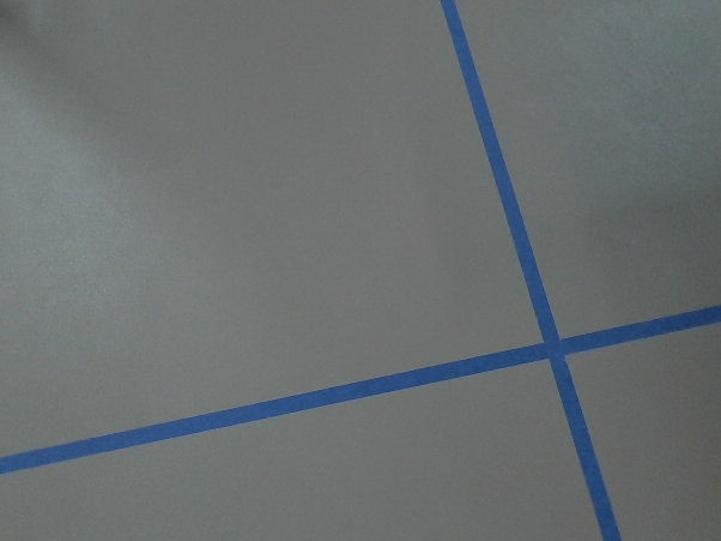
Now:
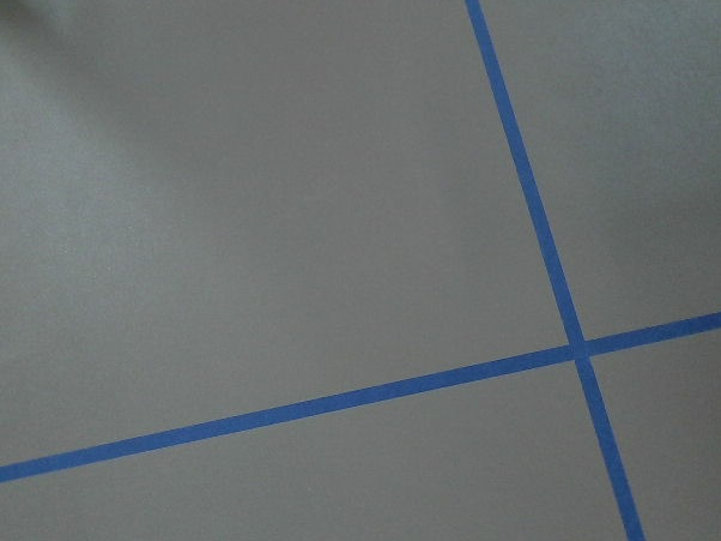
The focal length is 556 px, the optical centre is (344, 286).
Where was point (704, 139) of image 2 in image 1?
[680, 136]
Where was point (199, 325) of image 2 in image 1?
[162, 321]
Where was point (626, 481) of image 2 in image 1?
[603, 485]
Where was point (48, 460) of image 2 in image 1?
out of view
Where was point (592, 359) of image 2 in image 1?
[567, 358]
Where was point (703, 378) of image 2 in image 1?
[681, 378]
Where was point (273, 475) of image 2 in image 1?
[235, 478]
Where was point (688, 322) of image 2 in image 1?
[665, 320]
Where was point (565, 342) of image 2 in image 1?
[540, 340]
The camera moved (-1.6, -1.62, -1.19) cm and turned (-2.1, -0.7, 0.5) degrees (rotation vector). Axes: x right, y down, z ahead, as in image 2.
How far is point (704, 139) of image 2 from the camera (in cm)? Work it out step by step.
Match in image 1: (680, 136)
Lens distortion: small
Corrected for the turn = (680, 136) rotated by (2.1, 0.7, -0.5) degrees = (692, 110)
Parallax in y = 110 − 139 = -29 px
Pixels from centre = 110 − 286 = -176 px
Depth = (focal length × move down − pixels from centre × move ahead) ÷ parallax = (556 × (-1.62) − (-176) × (-1.19)) ÷ (-29) = (-900.72 − 209.44) ÷ (-29) = -1110.16 ÷ (-29) = 38.3 cm
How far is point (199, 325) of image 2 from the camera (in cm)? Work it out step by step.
Match in image 1: (162, 321)
Lens distortion: small
Corrected for the turn = (162, 321) rotated by (2.1, 0.7, -0.5) degrees = (170, 302)
Parallax in x = 170 − 199 = -29 px
Pixels from centre = 170 − 344 = -174 px
Depth = (focal length × move right − pixels from centre × move ahead) ÷ parallax = (556 × (-1.6) − (-174) × (-1.19)) ÷ (-29) = (-889.6 − 207.06) ÷ (-29) = -1096.66 ÷ (-29) = 37.8 cm
